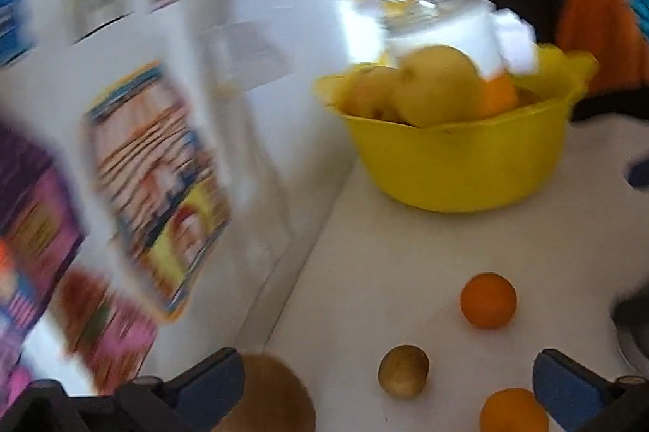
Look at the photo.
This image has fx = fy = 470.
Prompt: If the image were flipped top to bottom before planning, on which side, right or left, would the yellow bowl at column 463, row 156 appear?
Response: Right.

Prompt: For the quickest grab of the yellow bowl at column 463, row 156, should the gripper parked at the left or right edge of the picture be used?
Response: Right.

